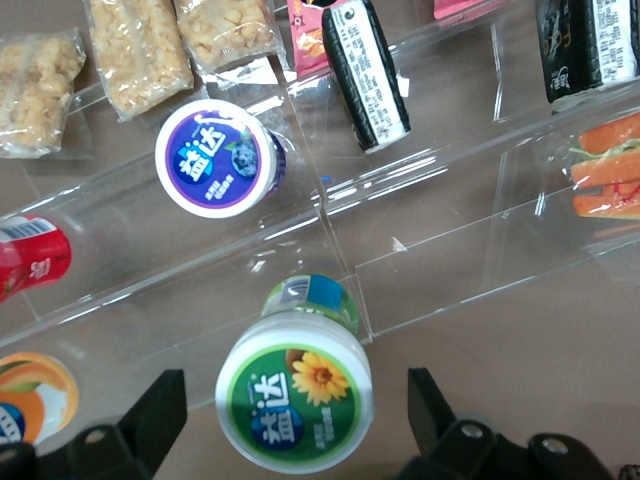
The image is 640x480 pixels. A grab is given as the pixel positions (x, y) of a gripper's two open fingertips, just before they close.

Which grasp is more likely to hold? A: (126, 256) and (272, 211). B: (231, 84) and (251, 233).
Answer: B

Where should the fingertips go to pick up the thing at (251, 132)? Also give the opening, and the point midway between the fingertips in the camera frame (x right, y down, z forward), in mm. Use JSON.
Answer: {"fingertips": [[224, 232], [237, 88]], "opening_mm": 77, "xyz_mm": [-51, -42, 208]}

